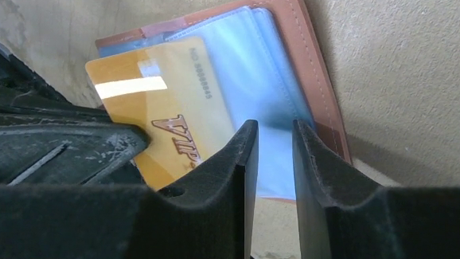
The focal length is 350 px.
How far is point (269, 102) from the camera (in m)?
0.150
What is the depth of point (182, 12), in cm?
17.5
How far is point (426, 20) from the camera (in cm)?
10.9
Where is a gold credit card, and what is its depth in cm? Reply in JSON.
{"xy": [157, 87], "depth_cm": 15.5}
